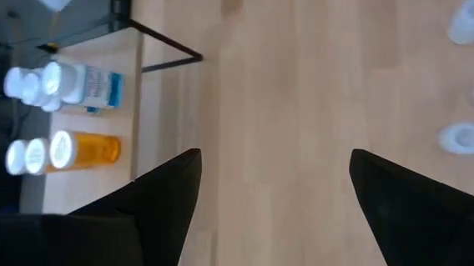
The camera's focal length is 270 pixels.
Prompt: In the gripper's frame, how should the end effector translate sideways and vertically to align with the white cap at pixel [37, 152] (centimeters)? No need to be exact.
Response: Left by 28 centimeters and down by 10 centimeters

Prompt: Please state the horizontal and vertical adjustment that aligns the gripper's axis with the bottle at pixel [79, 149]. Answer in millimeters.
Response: Left by 208 millimeters and down by 85 millimeters

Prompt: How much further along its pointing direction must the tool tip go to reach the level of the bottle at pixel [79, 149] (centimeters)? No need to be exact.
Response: About 18 centimeters

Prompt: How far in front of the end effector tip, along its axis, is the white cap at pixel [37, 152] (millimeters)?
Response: About 201 millimeters

